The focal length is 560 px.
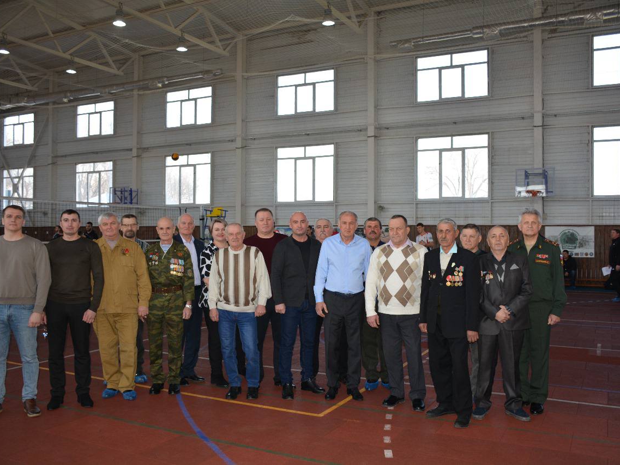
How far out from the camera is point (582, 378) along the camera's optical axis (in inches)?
259

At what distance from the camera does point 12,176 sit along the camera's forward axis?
27.5 m

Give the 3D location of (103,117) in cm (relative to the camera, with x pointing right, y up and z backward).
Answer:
(-913, 510, -2475)

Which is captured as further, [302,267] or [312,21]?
[312,21]

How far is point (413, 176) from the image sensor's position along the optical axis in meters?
18.7

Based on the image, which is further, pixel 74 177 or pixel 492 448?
pixel 74 177

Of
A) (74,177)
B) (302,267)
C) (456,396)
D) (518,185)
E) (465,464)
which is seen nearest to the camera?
(465,464)

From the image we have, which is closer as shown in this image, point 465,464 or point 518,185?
point 465,464

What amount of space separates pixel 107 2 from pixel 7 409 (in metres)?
14.4

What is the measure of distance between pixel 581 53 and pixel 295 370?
47.9 feet

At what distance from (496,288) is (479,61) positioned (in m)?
14.6

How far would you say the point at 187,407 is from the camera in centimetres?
544

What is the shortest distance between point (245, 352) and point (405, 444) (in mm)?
2033

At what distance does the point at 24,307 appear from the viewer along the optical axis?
5.14m

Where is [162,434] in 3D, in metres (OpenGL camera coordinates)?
(-1.24, -1.70, -4.68)

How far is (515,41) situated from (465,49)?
1.51 meters

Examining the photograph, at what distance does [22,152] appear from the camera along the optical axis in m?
27.3

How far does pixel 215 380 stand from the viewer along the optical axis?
6.26 m

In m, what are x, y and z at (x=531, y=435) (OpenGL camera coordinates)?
(1.86, -1.70, -4.64)

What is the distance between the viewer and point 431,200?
18.6 metres

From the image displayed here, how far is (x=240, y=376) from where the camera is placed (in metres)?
6.47

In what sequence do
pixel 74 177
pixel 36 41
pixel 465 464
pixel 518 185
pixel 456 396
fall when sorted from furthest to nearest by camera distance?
pixel 74 177 → pixel 36 41 → pixel 518 185 → pixel 456 396 → pixel 465 464

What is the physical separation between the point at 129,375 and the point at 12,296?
1407 millimetres
